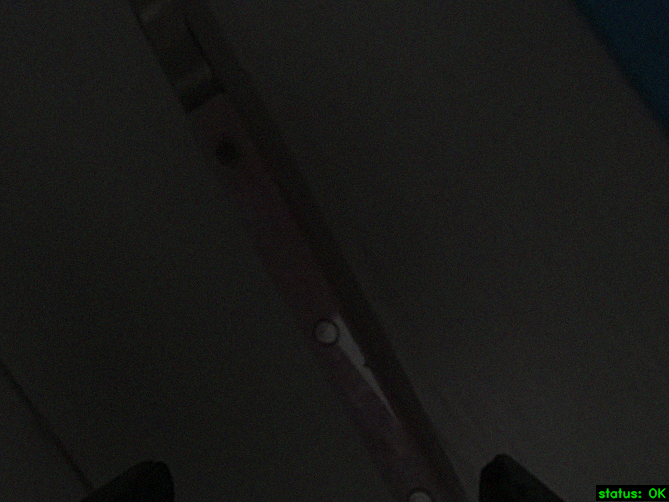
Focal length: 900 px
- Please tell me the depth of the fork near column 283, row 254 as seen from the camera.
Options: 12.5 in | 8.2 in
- 8.2 in
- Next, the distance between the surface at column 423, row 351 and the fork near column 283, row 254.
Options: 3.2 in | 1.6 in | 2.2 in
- 1.6 in
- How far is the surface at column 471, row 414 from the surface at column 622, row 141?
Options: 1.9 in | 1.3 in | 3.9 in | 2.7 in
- 2.7 in
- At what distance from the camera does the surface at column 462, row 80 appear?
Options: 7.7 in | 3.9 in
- 7.7 in
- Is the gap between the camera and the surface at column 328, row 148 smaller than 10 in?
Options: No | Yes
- Yes
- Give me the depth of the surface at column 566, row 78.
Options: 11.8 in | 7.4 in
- 7.4 in
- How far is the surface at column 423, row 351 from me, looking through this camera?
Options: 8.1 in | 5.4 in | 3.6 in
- 8.1 in
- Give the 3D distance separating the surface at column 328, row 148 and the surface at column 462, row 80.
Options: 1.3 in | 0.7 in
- 1.3 in
